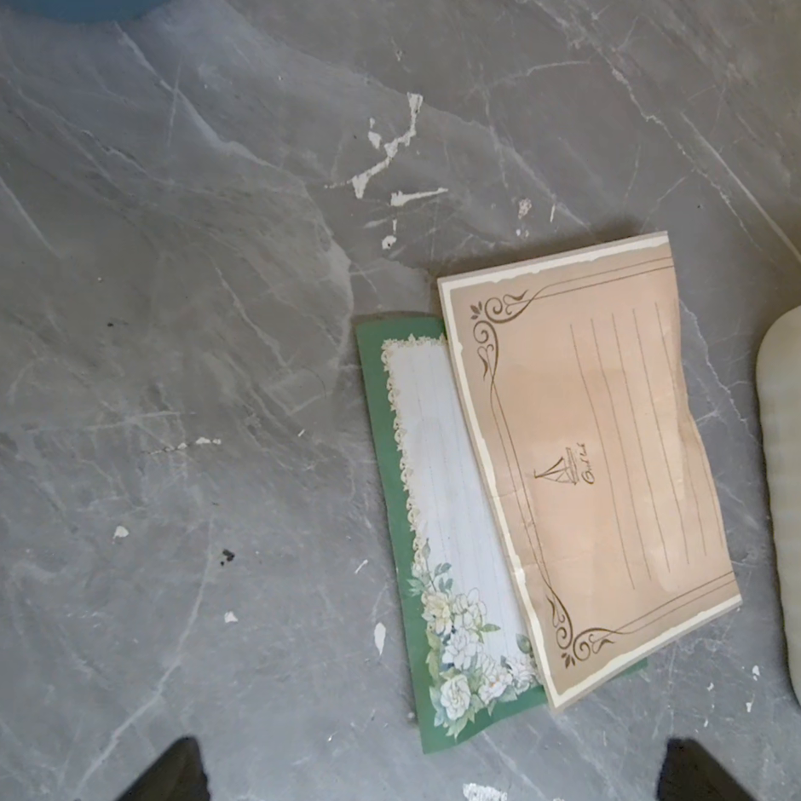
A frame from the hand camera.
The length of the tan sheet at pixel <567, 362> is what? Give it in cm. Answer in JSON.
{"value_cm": 18.3}
